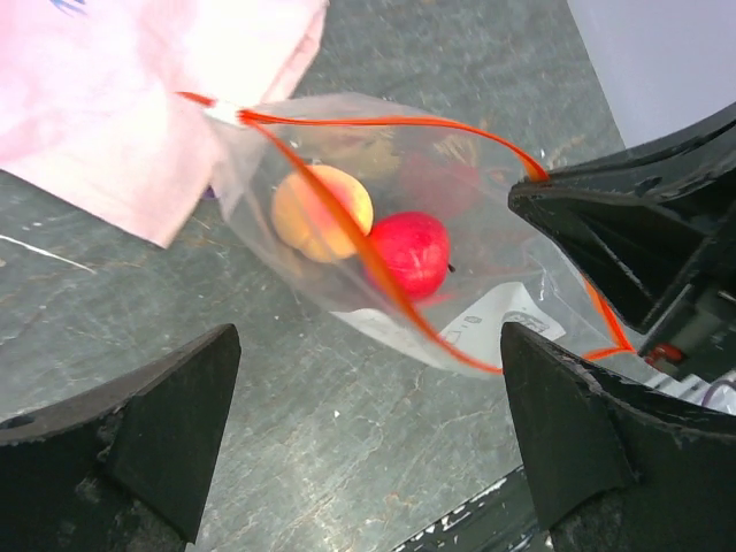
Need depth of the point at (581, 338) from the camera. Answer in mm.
529 millimetres
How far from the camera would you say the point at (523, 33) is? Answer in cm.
61.5 centimetres
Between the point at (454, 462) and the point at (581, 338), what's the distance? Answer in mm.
225 millimetres
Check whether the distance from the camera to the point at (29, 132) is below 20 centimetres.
No
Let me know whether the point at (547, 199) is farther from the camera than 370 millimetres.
No
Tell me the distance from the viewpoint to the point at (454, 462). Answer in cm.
42.1 centimetres
